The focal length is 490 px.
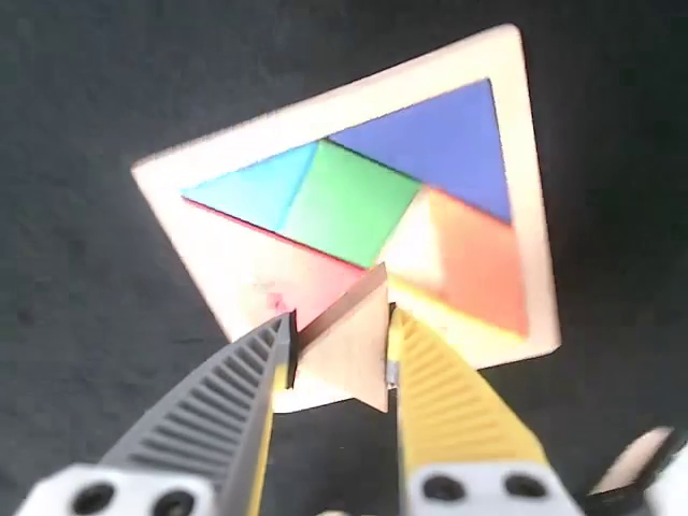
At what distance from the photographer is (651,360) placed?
0.19 meters

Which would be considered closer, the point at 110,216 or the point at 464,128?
the point at 464,128

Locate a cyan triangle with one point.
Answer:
(253, 192)

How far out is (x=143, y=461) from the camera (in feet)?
0.26

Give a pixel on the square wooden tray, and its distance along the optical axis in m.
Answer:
(216, 280), 0.170 m

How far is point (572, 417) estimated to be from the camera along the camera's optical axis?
8.39 inches

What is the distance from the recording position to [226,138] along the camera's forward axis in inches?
5.57

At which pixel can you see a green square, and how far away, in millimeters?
[349,205], 154 millimeters

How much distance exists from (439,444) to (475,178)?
0.09 m

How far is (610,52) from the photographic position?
13.1 cm

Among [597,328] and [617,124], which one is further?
[597,328]

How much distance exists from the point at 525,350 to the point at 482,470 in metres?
0.12

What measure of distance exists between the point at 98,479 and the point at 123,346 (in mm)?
129

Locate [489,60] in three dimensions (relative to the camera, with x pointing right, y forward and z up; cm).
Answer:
(4.1, 12.8, 5.0)

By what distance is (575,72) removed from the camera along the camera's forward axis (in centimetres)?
13.4

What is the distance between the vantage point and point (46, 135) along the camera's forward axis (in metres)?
0.14

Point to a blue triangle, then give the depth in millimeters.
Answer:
[441, 141], 141 millimeters

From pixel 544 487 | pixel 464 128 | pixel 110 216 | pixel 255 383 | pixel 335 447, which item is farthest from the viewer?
pixel 335 447

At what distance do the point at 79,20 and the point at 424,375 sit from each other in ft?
0.41

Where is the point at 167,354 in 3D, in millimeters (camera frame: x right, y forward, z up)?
(-65, 194, -41)

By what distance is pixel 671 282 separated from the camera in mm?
172
